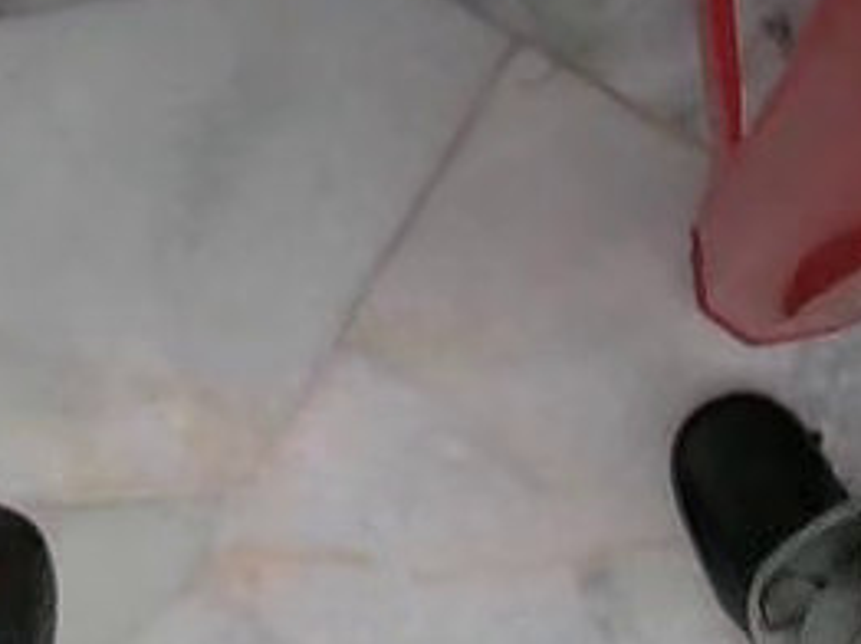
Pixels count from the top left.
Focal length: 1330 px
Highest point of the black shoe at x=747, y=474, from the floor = 4.4 cm
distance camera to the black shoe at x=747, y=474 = 59.8 cm
